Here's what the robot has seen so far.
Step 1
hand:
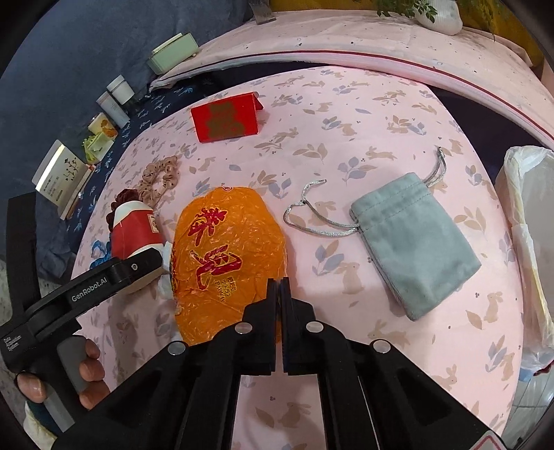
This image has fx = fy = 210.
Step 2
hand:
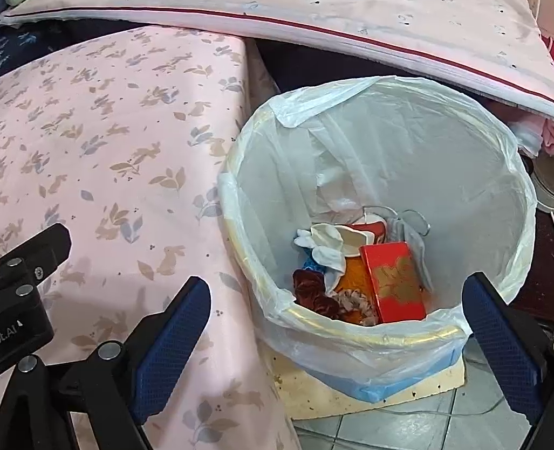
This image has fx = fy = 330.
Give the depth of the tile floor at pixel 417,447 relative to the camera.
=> 71.9 centimeters
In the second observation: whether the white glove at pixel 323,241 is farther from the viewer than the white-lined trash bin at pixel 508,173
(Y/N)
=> Y
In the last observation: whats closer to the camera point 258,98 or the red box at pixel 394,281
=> The red box at pixel 394,281
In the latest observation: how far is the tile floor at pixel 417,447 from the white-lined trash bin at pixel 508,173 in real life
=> 84.8 centimeters
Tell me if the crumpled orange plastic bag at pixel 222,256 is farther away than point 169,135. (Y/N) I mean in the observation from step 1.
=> N
